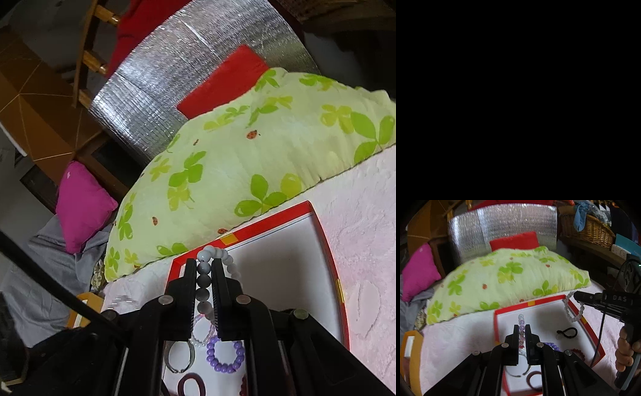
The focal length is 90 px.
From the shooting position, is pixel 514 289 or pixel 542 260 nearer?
pixel 514 289

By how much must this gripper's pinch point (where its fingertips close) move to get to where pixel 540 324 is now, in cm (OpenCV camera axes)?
(6.1, 2.8, 14.3)

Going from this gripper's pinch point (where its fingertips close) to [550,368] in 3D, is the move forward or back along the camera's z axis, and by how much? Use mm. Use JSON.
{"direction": "back", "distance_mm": 79}

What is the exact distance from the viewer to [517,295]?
1.101 feet

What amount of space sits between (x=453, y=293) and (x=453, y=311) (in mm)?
70

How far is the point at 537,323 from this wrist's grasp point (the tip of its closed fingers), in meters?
0.157

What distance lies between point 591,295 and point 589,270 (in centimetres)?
92.1

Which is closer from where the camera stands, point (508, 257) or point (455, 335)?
point (455, 335)

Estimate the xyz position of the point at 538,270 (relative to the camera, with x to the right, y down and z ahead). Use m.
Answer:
(0.070, -0.127, 0.337)

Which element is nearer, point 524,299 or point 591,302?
point 591,302

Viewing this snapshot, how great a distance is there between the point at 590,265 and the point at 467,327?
1.125m

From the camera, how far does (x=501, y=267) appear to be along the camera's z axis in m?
0.346

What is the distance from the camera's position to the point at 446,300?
0.292 m

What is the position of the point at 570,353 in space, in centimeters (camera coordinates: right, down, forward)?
(4.4, 4.3, 6.3)

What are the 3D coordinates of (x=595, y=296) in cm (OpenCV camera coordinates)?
(12.5, -1.1, 11.5)

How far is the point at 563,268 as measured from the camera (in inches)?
14.27

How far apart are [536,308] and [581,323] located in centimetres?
16.9

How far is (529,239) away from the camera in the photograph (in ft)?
2.181

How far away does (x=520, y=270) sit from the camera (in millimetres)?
333

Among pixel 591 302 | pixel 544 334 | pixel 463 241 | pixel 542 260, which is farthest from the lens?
pixel 463 241

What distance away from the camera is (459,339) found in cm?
24.7

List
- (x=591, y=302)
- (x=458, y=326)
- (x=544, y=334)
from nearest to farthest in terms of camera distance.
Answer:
1. (x=591, y=302)
2. (x=544, y=334)
3. (x=458, y=326)

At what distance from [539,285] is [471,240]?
76.9 cm

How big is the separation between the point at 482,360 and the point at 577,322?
0.300 meters

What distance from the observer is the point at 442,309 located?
0.290m

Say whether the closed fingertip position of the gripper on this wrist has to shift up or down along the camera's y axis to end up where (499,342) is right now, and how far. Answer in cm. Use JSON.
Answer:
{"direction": "down", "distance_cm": 7.2}

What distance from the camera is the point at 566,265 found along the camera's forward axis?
1.322ft
